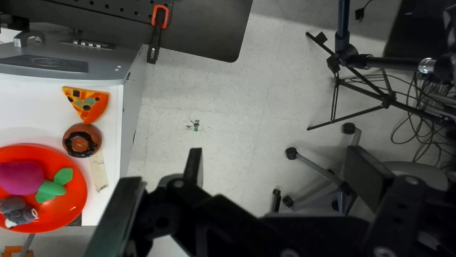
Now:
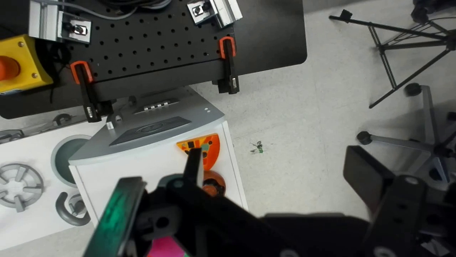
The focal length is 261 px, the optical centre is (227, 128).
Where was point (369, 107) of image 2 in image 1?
[307, 129]
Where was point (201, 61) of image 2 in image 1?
[130, 19]
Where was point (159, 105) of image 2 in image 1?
[90, 45]
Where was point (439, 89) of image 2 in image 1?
[370, 136]
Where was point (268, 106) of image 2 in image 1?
[218, 91]
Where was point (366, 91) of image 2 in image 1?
[310, 114]
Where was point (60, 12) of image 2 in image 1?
out of view
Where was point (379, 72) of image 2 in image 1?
[328, 102]
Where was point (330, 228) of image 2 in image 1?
on the gripper
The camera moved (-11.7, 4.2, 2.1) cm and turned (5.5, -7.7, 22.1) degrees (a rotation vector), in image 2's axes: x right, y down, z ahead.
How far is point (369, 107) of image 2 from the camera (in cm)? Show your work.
In image 1: (307, 129)
Lens distortion: small
Corrected for the turn = (307, 129) rotated by (-5.5, 7.7, -22.1) degrees = (345, 116)
Disparity in x = 345 − 369 = -24 px
Pixels from centre = 345 − 227 = 118 px
Depth = (focal length × move right − pixels from centre × move ahead) / disparity = (261 × (-11.7) − 118 × 2.1) / (-24) = (-3053.7 − 247.8) / (-24) = -3301.5 / (-24) = 137.6 cm
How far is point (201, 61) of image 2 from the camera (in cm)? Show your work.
In image 1: (130, 19)
Lens distortion: small
Corrected for the turn = (130, 19) rotated by (-5.5, 7.7, -22.1) degrees = (143, 85)
Disparity in x = 143 − 201 = -58 px
Pixels from centre = 143 − 227 = -84 px
Depth = (focal length × move right − pixels from centre × move ahead) / disparity = (261 × (-11.7) − (-84) × 2.1) / (-58) = (-3053.7 − (-176.4)) / (-58) = -2877.3 / (-58) = 49.6 cm
